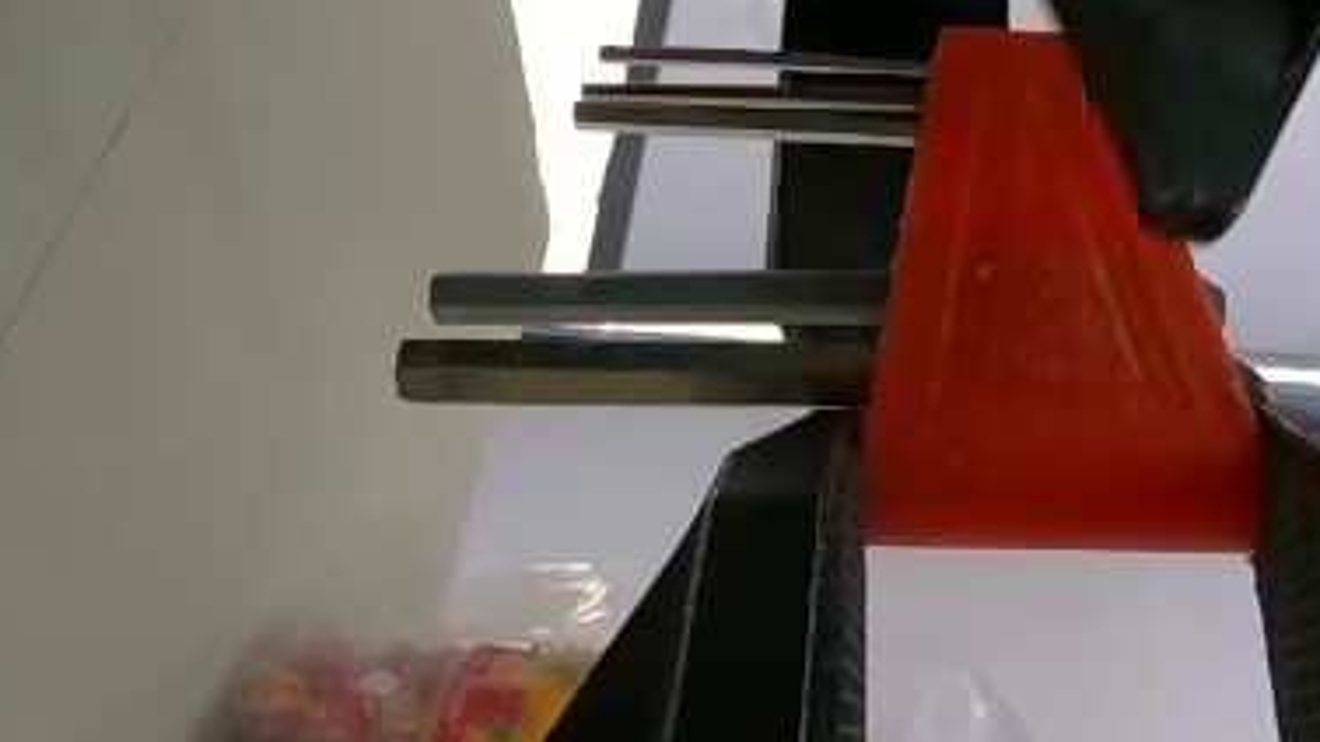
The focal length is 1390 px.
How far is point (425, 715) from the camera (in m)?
0.420
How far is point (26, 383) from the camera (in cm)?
32.6
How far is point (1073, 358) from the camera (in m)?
0.098
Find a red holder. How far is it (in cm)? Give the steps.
Location: (1041, 309)
Opposite edges: (890, 287), (1205, 293)
Size in pixels = sqrt((1205 - 890)**2 + (293 - 287)**2) = 315 px
Physical size ~ 2.3 cm
Depth = focal length * physical size / size in pixels = 1390 * 2.3 / 315 = 10.1 cm
